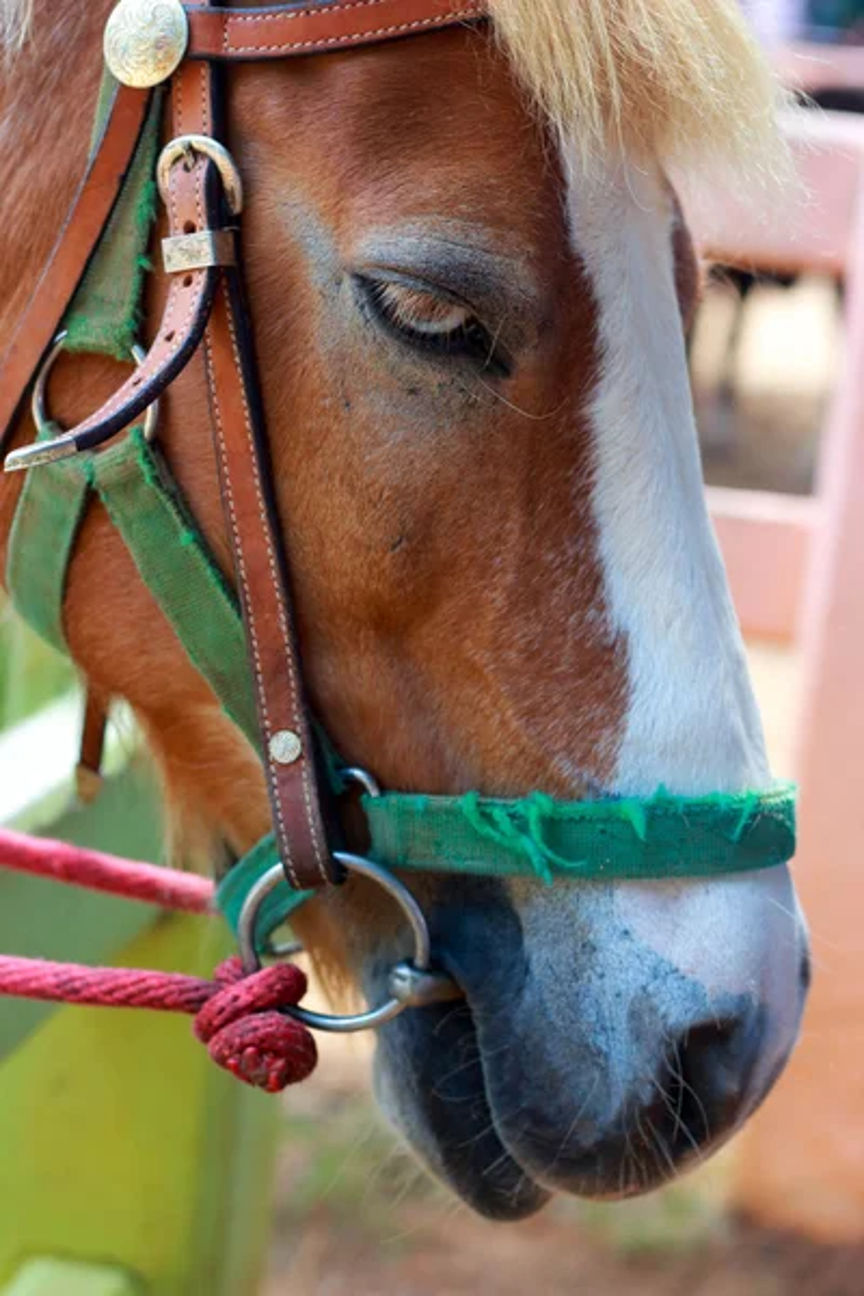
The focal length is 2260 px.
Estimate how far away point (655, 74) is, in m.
0.85
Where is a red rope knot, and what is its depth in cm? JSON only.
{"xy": [258, 1027], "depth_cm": 88.7}
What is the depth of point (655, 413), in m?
0.86
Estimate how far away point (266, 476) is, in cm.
85.4
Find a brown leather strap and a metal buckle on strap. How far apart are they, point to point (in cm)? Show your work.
Brown leather strap: at (264, 595), depth ≈ 86.1 cm
Metal buckle on strap: at (189, 156), depth ≈ 84.3 cm
Difference in the image plane ≈ 16.6 cm
Depth difference = 86.1 − 84.3 = 1.8 cm
Straight-line distance = √(difference in the image plane² + depth difference²) = √(16.6² + 1.8²) = 16.7 cm
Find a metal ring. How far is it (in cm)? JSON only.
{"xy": [389, 891], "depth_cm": 88.5}
